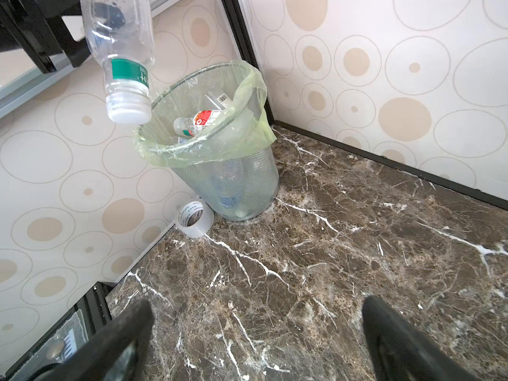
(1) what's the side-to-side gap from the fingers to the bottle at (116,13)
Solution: I'd say 134 mm left.
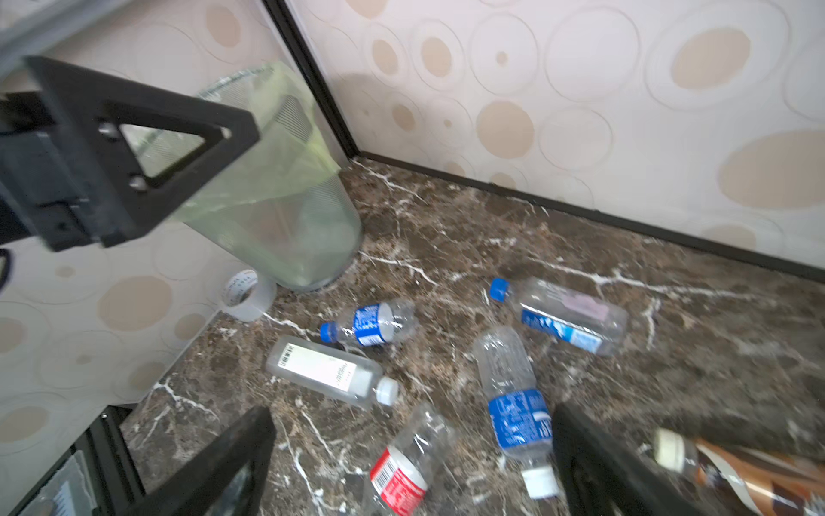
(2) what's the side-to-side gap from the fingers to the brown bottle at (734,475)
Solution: I'd say 290 mm right.
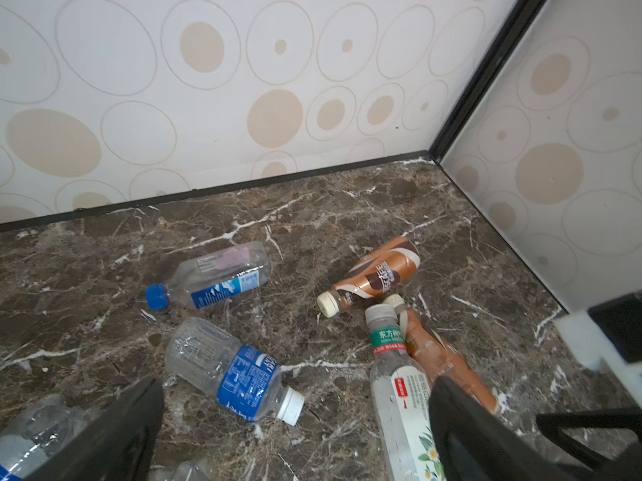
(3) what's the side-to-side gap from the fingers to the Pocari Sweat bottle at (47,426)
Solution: I'd say 231 mm left.
